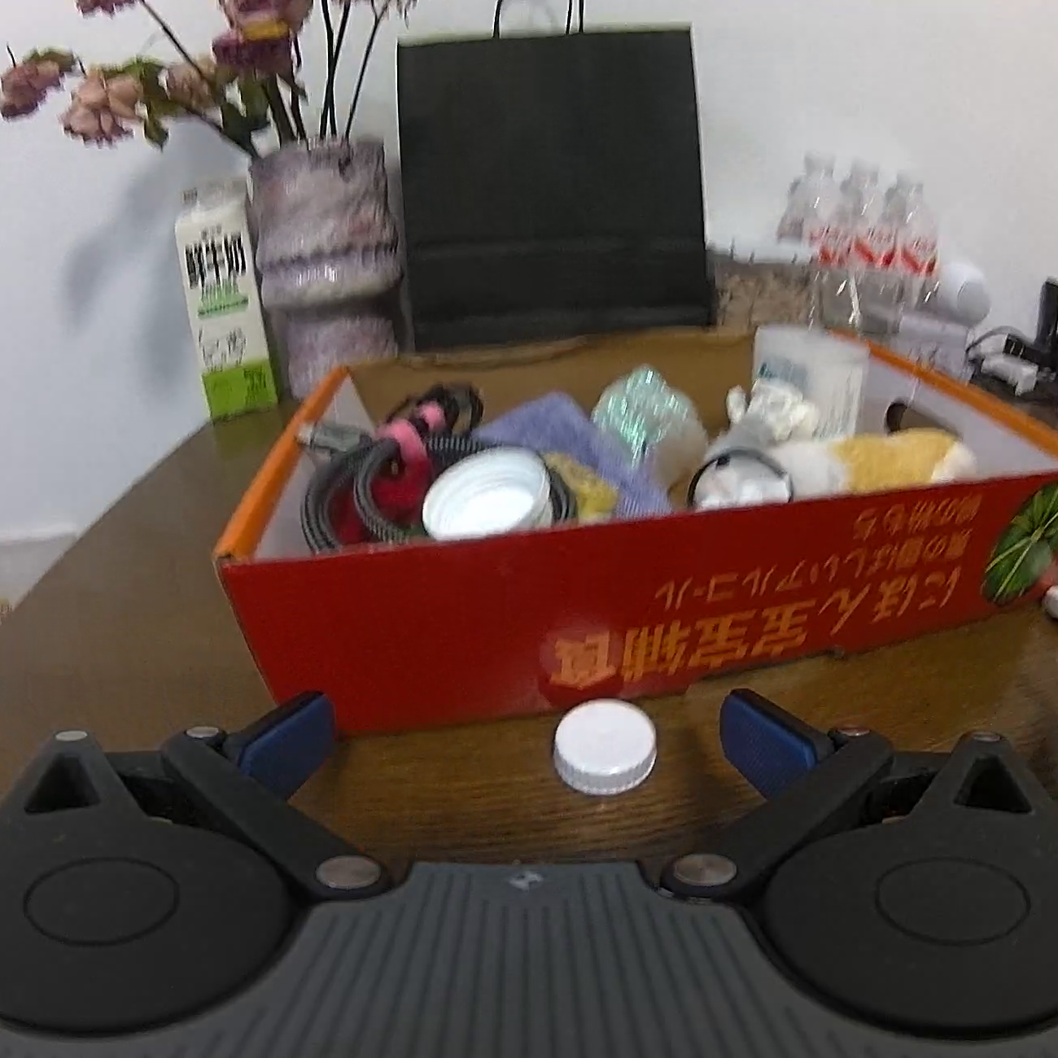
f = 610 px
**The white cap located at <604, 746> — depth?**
Approximately 16.5 centimetres

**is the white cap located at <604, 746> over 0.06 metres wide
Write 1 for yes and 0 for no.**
0

